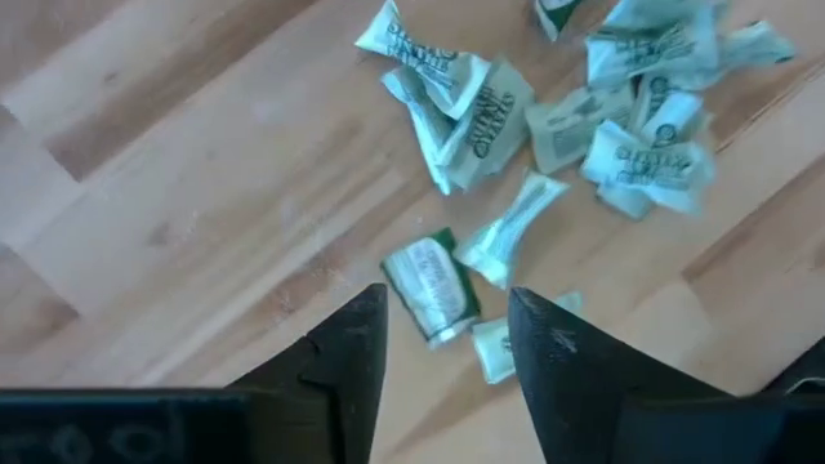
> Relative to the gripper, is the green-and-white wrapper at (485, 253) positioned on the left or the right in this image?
right
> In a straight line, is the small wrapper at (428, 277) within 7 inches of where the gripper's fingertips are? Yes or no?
yes
